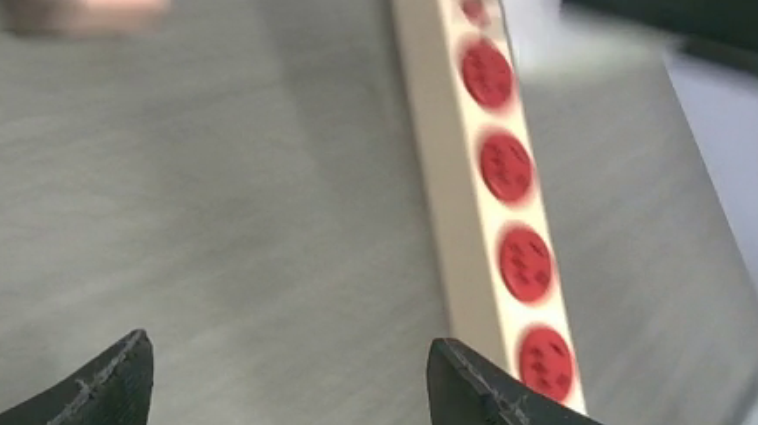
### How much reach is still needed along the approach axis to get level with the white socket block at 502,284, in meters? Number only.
0.098

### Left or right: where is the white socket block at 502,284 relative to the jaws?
right

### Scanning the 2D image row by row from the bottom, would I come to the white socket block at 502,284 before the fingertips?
no

